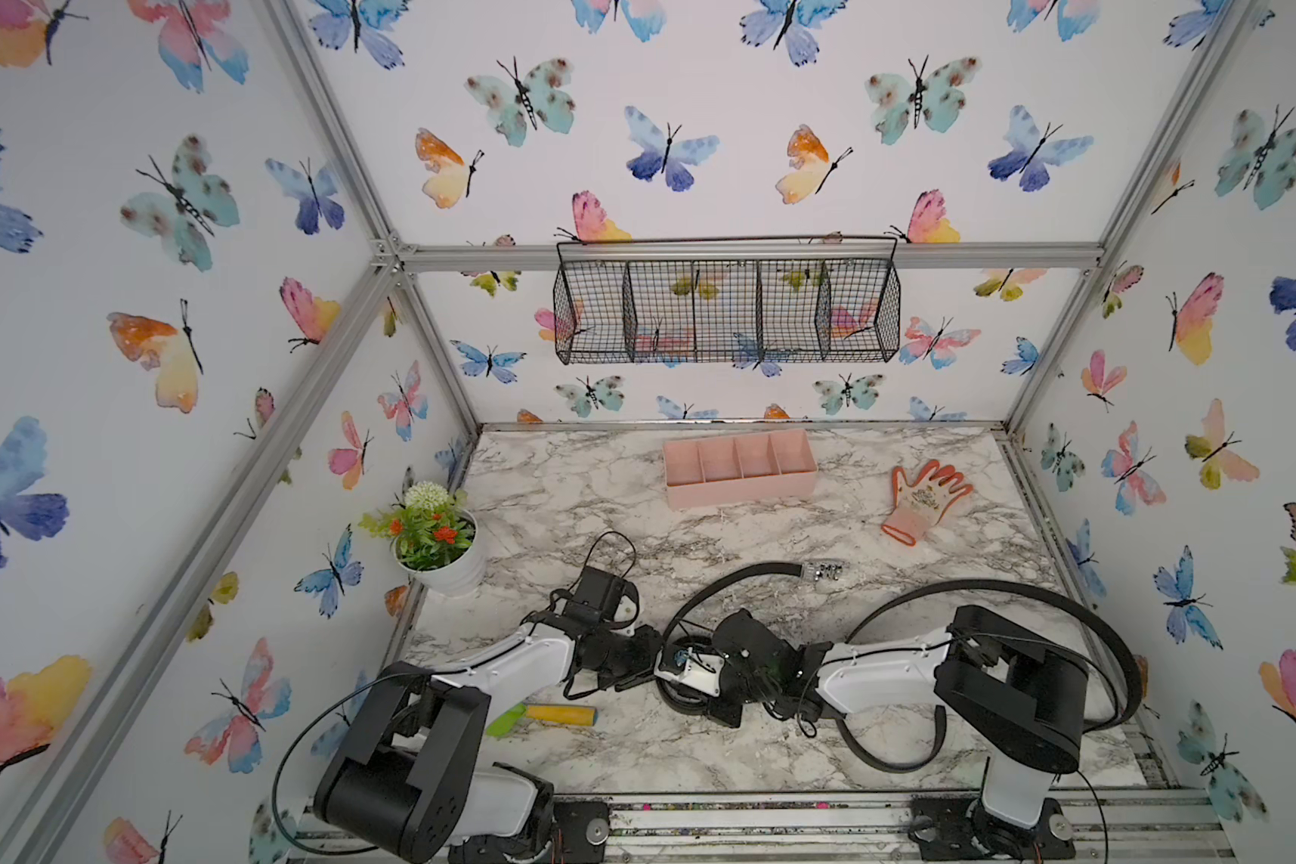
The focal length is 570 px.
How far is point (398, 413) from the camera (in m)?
1.02
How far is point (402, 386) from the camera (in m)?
1.03
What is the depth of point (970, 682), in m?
0.48
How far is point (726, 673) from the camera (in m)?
0.77
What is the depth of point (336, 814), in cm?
43.4
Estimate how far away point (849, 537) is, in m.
1.06
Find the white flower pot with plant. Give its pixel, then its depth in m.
(432, 529), 0.870 m
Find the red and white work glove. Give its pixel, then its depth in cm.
(918, 505), 108.9 cm
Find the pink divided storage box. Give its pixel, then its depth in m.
(747, 466), 1.165 m
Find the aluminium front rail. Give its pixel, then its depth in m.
(638, 822), 0.765 m
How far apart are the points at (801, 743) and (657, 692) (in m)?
0.22
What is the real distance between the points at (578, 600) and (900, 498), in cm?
65.4
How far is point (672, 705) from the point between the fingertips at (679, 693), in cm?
2.0
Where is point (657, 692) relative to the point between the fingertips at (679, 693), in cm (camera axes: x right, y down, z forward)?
-3.4, 0.4, 1.5
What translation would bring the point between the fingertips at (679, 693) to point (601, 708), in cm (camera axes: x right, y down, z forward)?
-11.8, 2.7, 1.0
